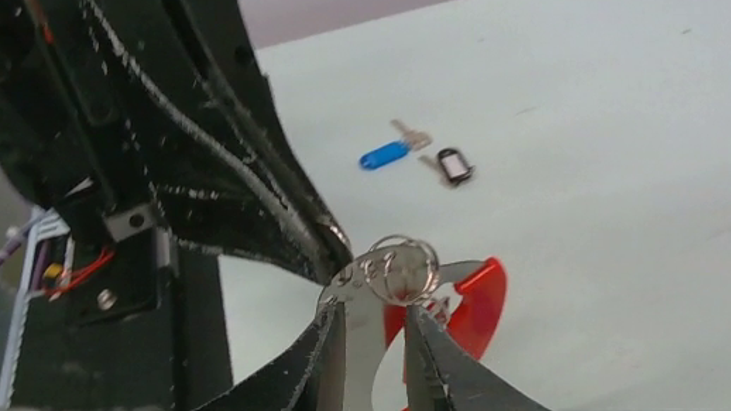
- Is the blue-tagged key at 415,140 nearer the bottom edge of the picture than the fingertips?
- No
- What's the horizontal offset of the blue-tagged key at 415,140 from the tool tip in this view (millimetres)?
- Right: 36 millimetres
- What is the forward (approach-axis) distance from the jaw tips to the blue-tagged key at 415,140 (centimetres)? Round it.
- 33 centimetres
